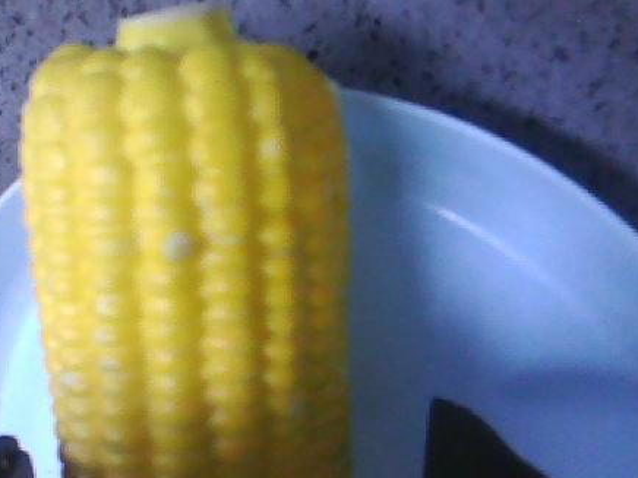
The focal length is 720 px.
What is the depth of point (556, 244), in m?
0.121
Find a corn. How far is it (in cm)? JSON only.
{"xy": [186, 160], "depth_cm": 9.4}
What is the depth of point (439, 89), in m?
0.139
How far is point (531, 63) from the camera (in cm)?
13.3
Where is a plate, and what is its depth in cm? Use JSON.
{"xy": [508, 298], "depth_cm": 13.3}
